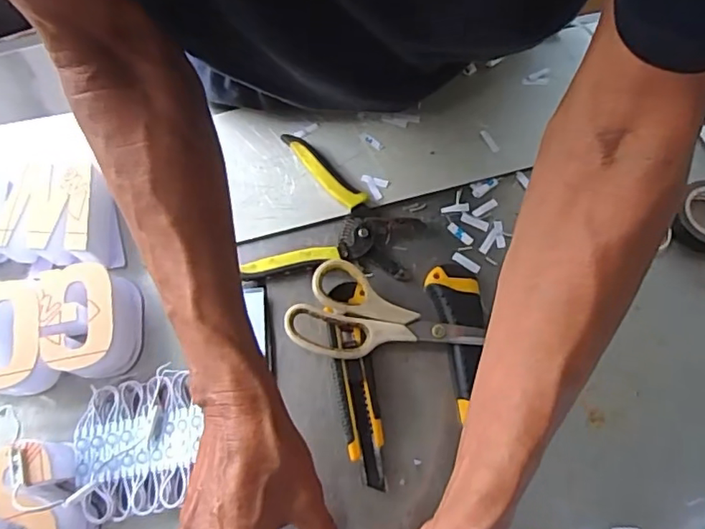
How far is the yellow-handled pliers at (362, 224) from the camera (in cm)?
49.8
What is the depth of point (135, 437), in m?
0.417
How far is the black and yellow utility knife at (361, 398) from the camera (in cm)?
44.2
